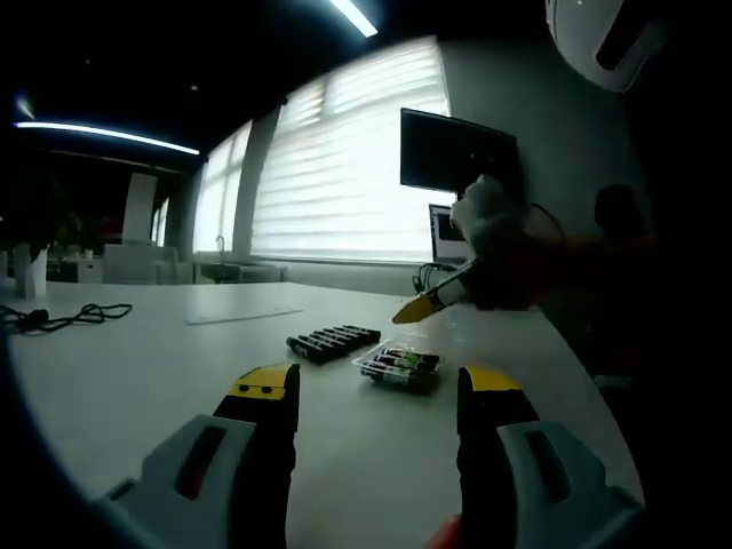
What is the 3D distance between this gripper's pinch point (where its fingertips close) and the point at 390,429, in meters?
0.10

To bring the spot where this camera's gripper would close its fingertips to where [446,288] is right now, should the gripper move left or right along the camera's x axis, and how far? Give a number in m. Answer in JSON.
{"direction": "right", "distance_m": 0.082}

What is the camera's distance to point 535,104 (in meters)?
0.74

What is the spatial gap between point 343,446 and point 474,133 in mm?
1066

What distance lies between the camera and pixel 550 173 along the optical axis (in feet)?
2.51

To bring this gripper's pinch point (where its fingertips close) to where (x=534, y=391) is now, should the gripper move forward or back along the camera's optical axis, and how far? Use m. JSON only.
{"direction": "forward", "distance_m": 0.065}

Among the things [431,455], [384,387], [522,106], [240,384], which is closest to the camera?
[240,384]

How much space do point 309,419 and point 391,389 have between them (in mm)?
98

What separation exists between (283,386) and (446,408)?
6.76 inches

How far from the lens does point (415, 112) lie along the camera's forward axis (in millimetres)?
796

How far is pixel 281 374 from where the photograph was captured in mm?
98

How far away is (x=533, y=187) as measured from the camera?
2.690 feet

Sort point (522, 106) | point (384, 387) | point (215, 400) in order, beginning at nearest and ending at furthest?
1. point (215, 400)
2. point (384, 387)
3. point (522, 106)

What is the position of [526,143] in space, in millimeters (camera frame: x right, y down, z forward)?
(684, -563, 813)

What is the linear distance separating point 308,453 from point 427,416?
109mm

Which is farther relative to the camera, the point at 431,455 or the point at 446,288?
the point at 446,288

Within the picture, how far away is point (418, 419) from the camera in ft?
0.59

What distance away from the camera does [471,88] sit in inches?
36.18

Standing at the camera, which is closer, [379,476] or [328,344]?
[379,476]

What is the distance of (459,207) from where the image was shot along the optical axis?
0.869 feet

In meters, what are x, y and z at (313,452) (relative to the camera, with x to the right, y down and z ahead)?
(-0.044, 0.133, 0.135)

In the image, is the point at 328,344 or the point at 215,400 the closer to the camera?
the point at 215,400

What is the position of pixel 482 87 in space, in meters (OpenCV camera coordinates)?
(0.559, -0.939, 0.889)

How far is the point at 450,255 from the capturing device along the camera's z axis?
82.5 centimetres

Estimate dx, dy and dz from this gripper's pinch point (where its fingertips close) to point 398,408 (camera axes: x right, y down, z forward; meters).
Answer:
(0.026, 0.082, 0.078)

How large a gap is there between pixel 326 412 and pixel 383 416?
54 mm

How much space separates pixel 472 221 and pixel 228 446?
0.905ft
